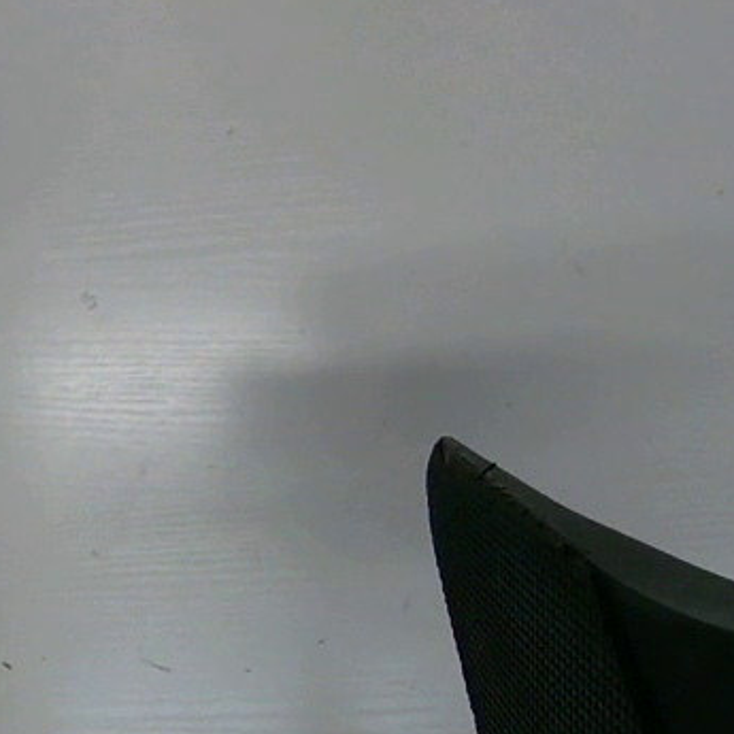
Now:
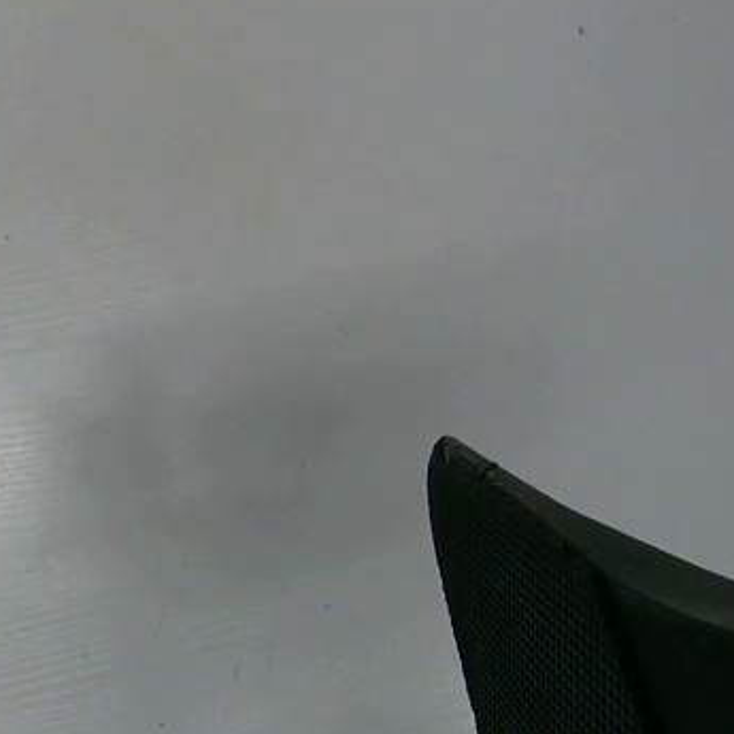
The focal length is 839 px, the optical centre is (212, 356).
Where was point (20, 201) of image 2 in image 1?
[249, 96]
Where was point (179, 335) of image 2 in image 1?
[396, 251]
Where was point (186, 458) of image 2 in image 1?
[385, 380]
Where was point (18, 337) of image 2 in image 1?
[231, 235]
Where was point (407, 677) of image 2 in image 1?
hidden
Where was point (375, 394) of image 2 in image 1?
[605, 341]
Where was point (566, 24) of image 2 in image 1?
out of view
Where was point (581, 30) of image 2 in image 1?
out of view
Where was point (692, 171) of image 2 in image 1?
out of view
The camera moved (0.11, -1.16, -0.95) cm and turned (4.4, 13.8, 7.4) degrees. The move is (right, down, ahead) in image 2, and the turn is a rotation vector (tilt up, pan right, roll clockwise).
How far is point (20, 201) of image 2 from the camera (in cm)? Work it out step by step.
Same point in image 1: (249, 96)
Lens distortion: small
With the camera's turn undone = (249, 96) rotated by (-4.4, -13.8, -7.4) degrees = (16, 171)
Shift in y = 171 − 201 = -30 px
Pixels from centre = 171 − 356 = -185 px
Depth = (focal length × move down − pixels from centre × move ahead) / shift = (839 × (-1.16) − (-185) × (-0.95)) / (-30) = (-973.24 − 175.75) / (-30) = -1148.99 / (-30) = 38.3 cm
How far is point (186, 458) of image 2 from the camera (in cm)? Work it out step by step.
Same point in image 1: (385, 380)
Lens distortion: small
With the camera's turn undone = (385, 380) rotated by (-4.4, -13.8, -7.4) degrees = (187, 435)
Shift in y = 435 − 458 = -23 px
Pixels from centre = 435 − 356 = 79 px
Depth = (focal length × move down − pixels from centre × move ahead) / shift = (839 × (-1.16) − 79 × (-0.95)) / (-23) = (-973.24 − (-75.05)) / (-23) = -898.19 / (-23) = 39.1 cm
